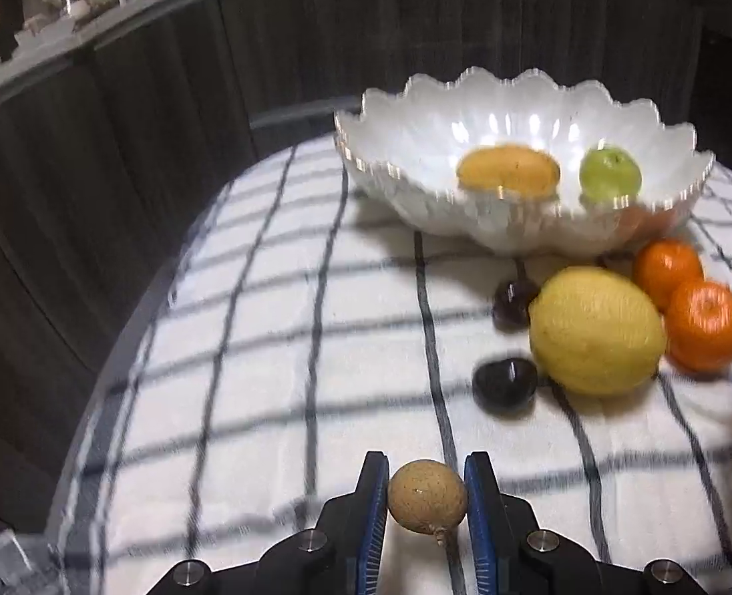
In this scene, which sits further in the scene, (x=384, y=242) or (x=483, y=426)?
(x=384, y=242)

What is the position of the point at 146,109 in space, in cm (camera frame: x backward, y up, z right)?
(-82.2, 47.0, -54.4)

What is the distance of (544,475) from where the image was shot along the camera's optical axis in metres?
0.141

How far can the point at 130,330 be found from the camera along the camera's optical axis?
0.963 metres

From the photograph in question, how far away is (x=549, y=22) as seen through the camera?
24.84 inches

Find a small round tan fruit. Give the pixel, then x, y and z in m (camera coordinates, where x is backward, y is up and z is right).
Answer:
(428,495), at (-0.095, -0.050, 0.015)

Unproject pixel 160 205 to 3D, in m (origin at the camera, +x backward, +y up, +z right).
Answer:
(-1.015, 0.268, -0.570)

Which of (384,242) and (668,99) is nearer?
(384,242)

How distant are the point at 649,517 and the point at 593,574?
10.4 centimetres

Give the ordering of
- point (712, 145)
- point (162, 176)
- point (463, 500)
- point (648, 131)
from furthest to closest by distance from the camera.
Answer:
point (162, 176) → point (712, 145) → point (648, 131) → point (463, 500)

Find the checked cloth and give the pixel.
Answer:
(298, 374)

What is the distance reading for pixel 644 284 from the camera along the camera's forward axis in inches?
7.64

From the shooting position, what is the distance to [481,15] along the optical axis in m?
0.653

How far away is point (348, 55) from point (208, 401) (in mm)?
780

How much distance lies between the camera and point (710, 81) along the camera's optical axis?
53.6 centimetres

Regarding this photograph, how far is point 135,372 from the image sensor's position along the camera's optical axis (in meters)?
0.228

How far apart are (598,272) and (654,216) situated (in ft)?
0.235

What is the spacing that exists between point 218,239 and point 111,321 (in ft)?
2.534

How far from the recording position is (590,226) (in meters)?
0.182
